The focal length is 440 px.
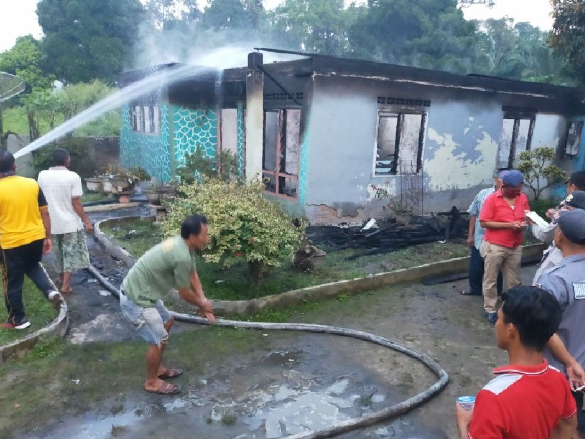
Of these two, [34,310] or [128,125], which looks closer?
[34,310]

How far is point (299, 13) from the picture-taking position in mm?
40004

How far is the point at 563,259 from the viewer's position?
105 inches

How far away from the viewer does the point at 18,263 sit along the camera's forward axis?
4.81 metres

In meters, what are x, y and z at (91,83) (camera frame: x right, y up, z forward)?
(-12.22, 8.24, 26.70)

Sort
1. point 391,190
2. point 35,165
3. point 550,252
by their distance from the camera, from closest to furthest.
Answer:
point 550,252, point 391,190, point 35,165

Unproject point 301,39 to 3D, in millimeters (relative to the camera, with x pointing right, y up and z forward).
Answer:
(786, 16122, 39410)

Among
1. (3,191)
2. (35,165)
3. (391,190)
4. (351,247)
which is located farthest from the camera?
(35,165)

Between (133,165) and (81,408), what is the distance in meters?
13.4

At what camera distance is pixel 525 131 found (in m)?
12.8

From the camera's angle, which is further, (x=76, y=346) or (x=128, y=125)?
(x=128, y=125)

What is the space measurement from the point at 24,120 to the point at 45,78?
21.2 feet

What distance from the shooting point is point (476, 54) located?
30.2m

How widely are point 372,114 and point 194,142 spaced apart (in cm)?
564

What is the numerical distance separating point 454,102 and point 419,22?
22.0m

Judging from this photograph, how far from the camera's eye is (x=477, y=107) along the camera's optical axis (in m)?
11.5

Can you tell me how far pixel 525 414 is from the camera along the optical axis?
1.89 meters

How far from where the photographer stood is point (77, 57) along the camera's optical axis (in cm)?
2740

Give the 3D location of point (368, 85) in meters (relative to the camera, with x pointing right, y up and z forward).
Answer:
(1.67, 2.93, 9.65)

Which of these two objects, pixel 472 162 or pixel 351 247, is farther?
pixel 472 162

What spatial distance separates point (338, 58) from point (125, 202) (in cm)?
709

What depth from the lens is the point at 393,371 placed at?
459 cm

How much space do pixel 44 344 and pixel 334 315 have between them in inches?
136
